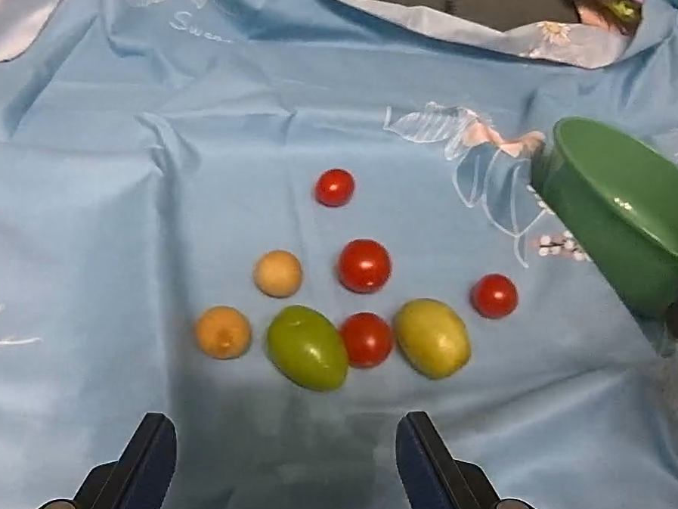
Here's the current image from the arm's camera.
With col = int(2 * x / width), which index would the cloth seen at (67, 206) get, column 0 or column 1?
column 0

An arrow in the image starts at the yellow-green fruit seen at (431, 336) and ends at the green fruit seen at (305, 346). Ignoring vertical movement, which way does it point, left or right?
left

If the gripper were directly over the green fruit seen at (305, 346) but should be over the yellow-green fruit seen at (431, 336), which way should it shift to correct the error, left or right?
right

If the photo were rotated 360 degrees, which side would the cloth seen at (67, 206) end up on, right or left?
left

